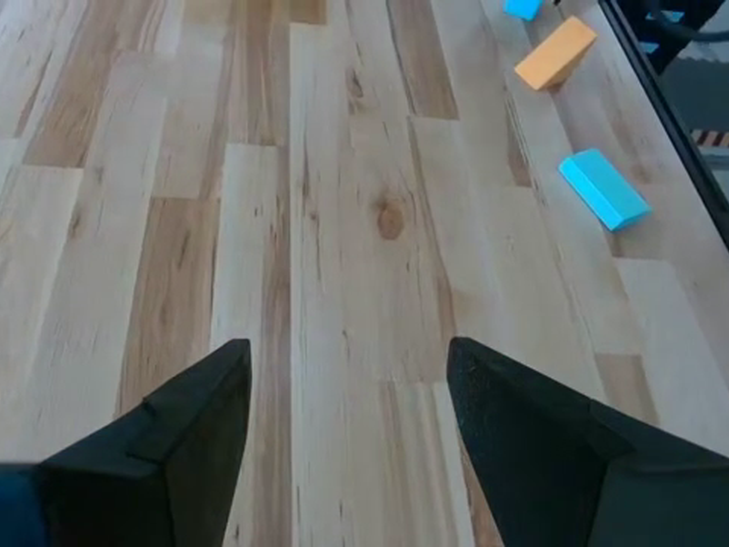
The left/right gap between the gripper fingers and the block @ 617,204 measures 0.20 meters to the right.
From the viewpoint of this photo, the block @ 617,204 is 0.34 meters away.
